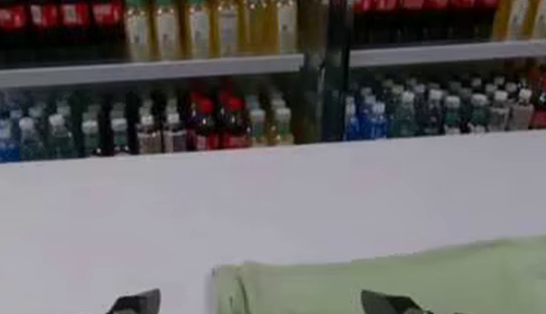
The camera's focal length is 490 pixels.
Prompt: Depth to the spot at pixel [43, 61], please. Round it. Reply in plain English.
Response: About 1.14 meters.

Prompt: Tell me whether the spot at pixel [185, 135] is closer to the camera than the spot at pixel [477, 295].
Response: no

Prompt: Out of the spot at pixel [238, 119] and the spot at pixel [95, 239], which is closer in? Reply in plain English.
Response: It's the spot at pixel [95, 239].

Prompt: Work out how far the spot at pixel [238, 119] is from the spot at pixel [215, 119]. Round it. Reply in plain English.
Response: Estimated: 0.07 meters.

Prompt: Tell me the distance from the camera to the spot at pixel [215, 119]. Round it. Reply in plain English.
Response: That's 1.31 meters.

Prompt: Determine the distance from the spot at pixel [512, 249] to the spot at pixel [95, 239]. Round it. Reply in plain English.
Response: It comes to 0.34 meters.

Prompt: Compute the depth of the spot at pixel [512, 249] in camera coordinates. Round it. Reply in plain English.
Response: It's 0.40 meters away.

